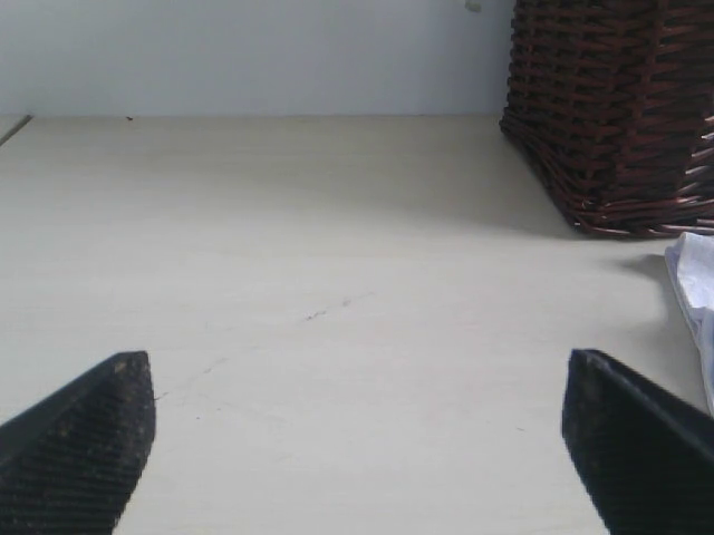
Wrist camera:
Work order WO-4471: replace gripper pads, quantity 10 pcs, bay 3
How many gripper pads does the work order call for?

The work order calls for 10 pcs.

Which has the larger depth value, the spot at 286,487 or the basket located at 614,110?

basket located at 614,110

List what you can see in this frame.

Two dark gripper fingers, a pale scuffed surface, a woven brown basket, a bit of light-coloured fabric and a plain pale wall.

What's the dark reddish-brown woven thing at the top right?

A wicker basket

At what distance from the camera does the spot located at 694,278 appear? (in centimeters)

41

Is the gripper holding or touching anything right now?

No, nothing

